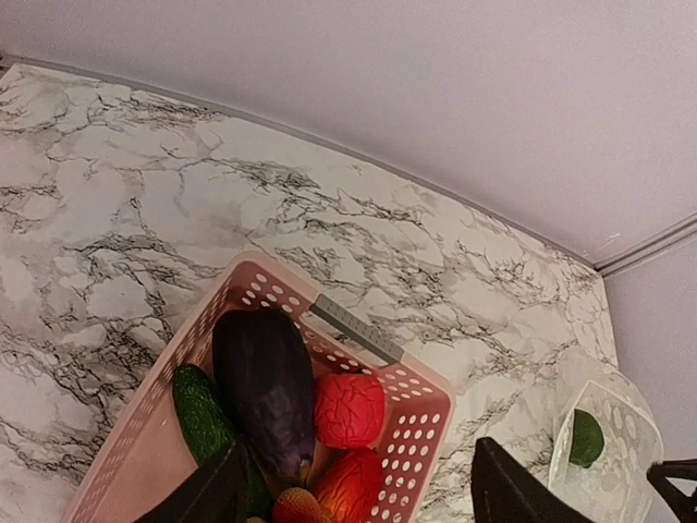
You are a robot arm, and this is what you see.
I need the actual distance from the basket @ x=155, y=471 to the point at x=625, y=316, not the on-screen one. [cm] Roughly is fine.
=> 86 cm
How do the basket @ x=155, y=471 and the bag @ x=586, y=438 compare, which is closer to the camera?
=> The basket
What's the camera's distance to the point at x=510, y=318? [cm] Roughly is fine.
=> 48 cm
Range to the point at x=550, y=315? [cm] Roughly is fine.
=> 54 cm
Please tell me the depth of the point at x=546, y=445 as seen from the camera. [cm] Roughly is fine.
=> 43 cm
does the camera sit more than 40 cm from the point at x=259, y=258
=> No
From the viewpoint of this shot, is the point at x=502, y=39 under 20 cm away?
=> No
